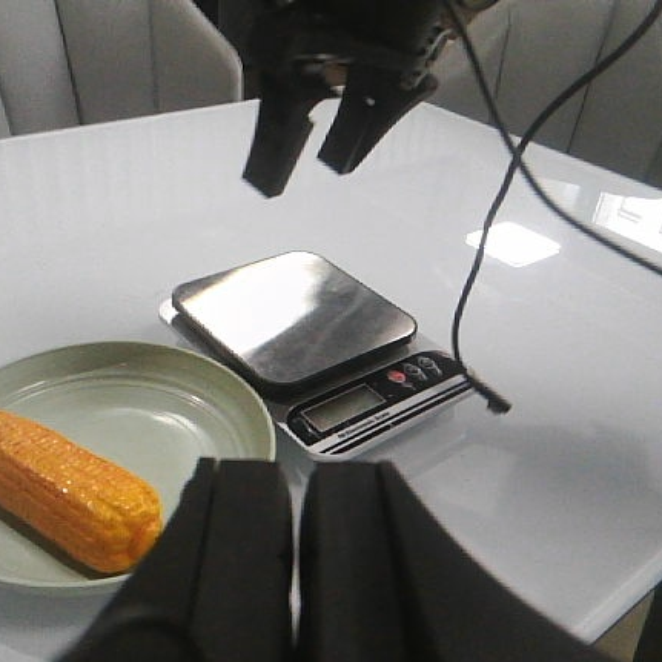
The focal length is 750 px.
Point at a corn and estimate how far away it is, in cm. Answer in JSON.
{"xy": [83, 503], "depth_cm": 36.9}
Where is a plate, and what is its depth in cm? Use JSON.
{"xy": [155, 407], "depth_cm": 48.6}
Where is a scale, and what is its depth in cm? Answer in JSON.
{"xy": [337, 360], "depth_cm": 49.2}
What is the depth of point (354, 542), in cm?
9.1
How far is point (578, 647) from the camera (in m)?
0.067
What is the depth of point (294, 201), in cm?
80.0
